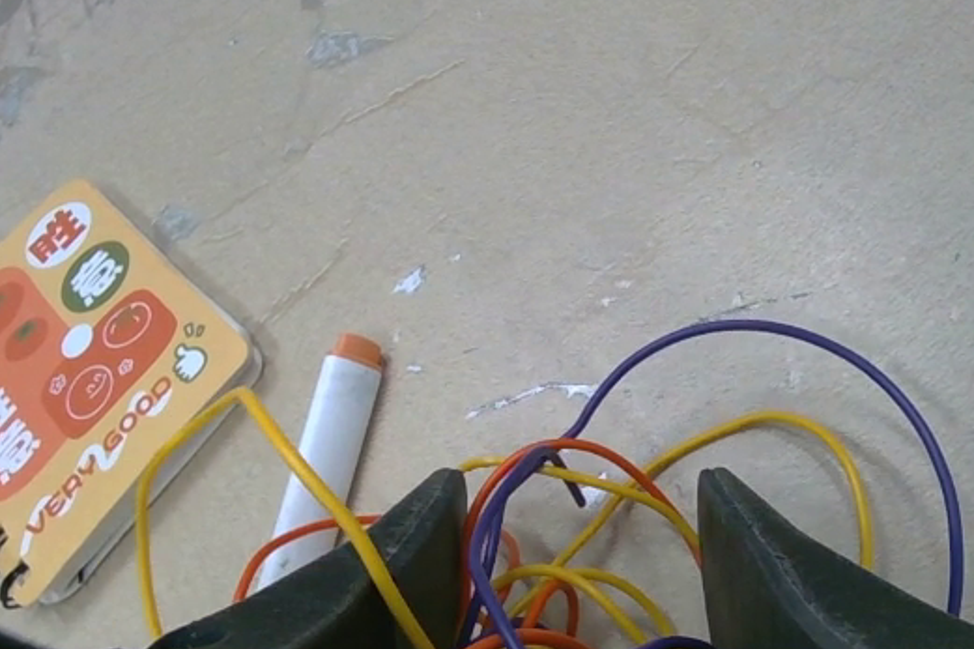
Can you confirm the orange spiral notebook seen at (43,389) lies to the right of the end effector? no
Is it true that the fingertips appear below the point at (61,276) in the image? yes
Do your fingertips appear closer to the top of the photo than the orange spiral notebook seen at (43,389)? no
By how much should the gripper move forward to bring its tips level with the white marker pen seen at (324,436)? around 0.022 metres
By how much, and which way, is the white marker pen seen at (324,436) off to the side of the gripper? 0.056 metres left
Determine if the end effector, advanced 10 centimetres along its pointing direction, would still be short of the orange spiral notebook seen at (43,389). no
